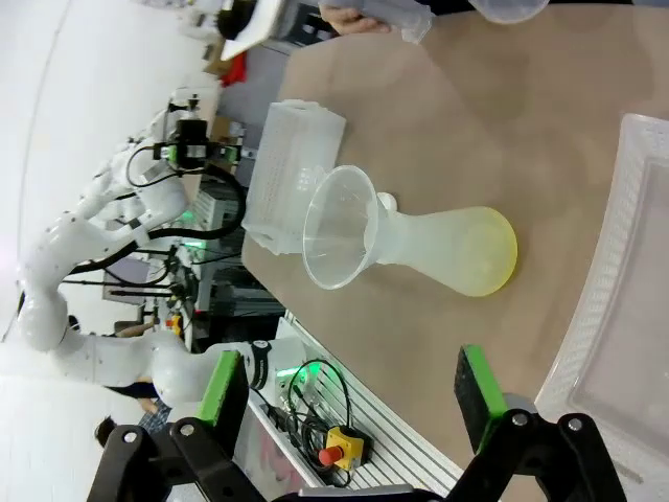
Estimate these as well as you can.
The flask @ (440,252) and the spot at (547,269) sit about 0.4 feet from each other.
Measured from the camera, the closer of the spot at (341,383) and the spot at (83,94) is the spot at (341,383).
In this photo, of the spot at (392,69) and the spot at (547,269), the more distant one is the spot at (392,69).
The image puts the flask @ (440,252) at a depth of 1.1 feet.
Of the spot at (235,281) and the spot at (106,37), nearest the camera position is the spot at (235,281).
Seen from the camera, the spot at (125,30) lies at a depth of 9.9 feet.
